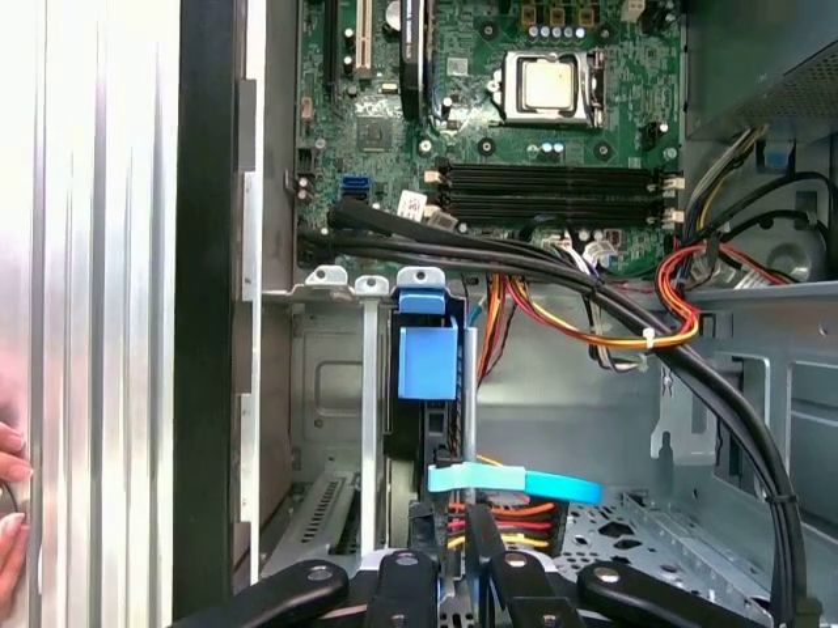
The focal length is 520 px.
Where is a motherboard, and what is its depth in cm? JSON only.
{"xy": [502, 118], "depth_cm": 32.7}
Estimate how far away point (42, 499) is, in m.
0.34
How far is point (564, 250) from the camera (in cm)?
29.5
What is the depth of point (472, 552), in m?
0.13
